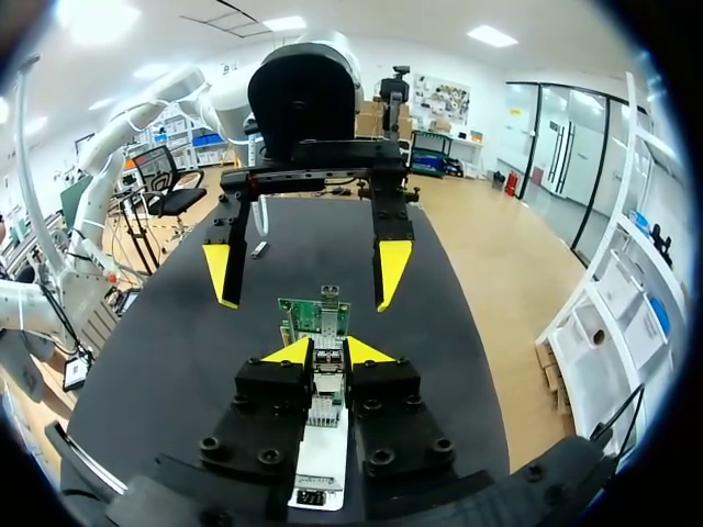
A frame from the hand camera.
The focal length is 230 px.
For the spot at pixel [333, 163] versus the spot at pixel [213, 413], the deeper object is the spot at pixel [213, 413].
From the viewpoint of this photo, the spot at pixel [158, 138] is 2168 mm away.
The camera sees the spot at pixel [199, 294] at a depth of 392 mm.
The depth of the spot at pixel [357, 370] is 80 mm.
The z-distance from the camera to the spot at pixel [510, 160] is 3141 mm.
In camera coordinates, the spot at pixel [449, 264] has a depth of 471 mm.
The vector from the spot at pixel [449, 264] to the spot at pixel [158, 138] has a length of 3585 mm.
